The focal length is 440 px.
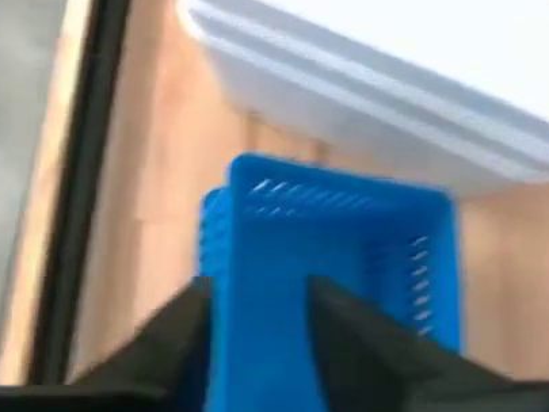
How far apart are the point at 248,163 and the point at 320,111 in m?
0.086

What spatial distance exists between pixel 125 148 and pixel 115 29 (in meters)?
0.081

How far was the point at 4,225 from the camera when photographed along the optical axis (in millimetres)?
1099

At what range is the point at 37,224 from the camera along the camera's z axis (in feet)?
0.820

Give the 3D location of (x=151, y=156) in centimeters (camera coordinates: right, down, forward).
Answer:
(-7.9, -3.2, 27.4)

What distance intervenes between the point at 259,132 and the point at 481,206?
14.0 cm

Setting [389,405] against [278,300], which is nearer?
[389,405]

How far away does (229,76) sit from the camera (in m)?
0.241

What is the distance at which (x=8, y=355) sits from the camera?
23.8 cm

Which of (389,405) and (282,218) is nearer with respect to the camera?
(389,405)

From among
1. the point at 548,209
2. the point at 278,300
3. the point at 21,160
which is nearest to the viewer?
the point at 278,300

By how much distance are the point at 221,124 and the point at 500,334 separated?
205 mm

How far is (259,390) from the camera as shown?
0.655 ft

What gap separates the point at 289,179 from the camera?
17.5cm

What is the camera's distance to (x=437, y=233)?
0.686ft

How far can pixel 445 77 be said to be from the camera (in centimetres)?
16.6

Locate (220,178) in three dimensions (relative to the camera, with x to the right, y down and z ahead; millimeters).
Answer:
(-34, -17, 273)

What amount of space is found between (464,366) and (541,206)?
249 millimetres

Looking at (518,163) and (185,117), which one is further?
(185,117)

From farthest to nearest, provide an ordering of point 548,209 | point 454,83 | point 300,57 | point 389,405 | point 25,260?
point 548,209, point 25,260, point 300,57, point 454,83, point 389,405

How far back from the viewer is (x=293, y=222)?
8.64 inches

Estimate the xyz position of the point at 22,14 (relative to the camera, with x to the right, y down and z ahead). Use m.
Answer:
(-0.742, -0.567, 1.226)

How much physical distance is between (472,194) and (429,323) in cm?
9.0
